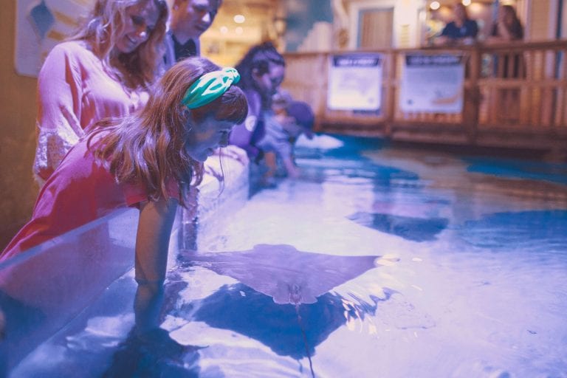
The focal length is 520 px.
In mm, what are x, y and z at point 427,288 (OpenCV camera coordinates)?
(646, 447, 2355)

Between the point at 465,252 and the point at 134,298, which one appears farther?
the point at 465,252

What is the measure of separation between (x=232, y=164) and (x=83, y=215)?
2.33 metres

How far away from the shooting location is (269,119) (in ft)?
18.8

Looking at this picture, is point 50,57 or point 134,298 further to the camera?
point 50,57

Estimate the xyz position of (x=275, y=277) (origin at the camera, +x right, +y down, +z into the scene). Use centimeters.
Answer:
(-4, 40, 238)

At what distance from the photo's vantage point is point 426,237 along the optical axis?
3365 millimetres

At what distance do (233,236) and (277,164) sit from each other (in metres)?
3.27

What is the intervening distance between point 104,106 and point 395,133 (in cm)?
871

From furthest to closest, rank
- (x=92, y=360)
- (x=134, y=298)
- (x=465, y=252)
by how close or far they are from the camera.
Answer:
(x=465, y=252) > (x=134, y=298) > (x=92, y=360)

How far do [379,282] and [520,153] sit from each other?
25.9ft

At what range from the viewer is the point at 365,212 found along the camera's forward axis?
4137 millimetres

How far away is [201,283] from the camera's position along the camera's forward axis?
222 centimetres

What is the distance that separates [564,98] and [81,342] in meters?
9.60

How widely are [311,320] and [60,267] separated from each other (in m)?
0.88

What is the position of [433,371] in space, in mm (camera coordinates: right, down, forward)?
(447, 543, 1558)

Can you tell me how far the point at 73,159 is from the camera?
67.4 inches

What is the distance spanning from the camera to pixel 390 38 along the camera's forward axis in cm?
1359

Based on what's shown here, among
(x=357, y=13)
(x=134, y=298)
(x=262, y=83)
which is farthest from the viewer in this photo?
(x=357, y=13)

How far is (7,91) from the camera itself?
285cm

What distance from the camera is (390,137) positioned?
10.6 m

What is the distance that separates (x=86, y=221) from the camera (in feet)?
5.83

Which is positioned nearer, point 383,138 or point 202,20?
point 202,20
